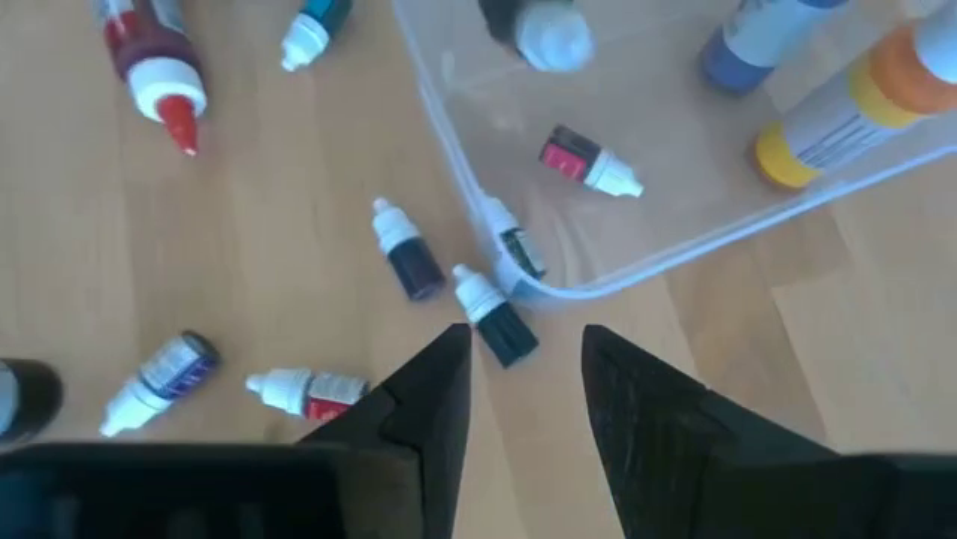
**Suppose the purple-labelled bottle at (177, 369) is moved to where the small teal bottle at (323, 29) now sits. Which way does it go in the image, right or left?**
right

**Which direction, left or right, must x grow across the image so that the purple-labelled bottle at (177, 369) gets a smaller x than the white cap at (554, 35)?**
right

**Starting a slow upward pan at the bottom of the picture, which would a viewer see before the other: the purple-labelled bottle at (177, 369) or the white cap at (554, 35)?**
the purple-labelled bottle

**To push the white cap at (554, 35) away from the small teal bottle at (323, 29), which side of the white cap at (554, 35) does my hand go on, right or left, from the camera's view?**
left

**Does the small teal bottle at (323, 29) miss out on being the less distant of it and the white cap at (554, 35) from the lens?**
yes

